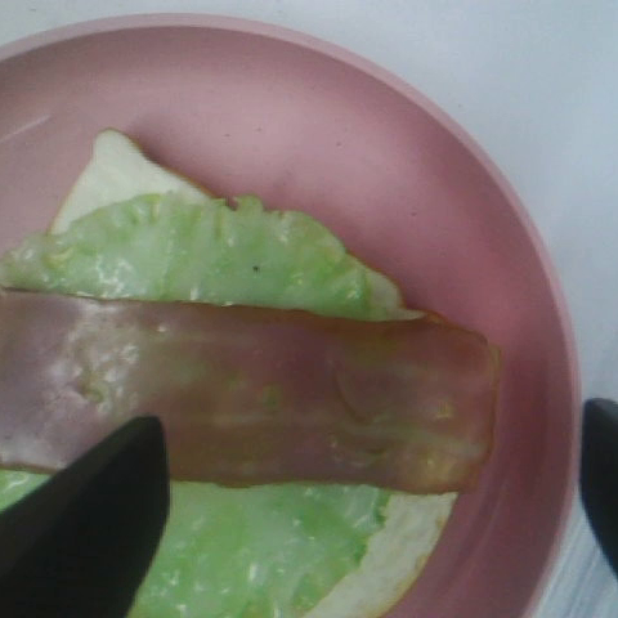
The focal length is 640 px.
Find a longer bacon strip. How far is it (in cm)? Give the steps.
Pixel: (264, 395)
Opposite edges: (230, 485), (241, 306)
Size in the image = √((241 − 230)² + (485 − 306)²) = 179 px
Actual size ≈ 4.3 cm
Depth = focal length × actual size ÷ size in the image = 640 × 4.3 ÷ 179 = 15.4 cm
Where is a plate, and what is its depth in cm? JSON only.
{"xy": [269, 112], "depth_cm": 18.8}
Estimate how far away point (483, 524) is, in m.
0.197
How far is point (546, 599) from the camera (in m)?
0.221
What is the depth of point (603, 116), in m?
0.229
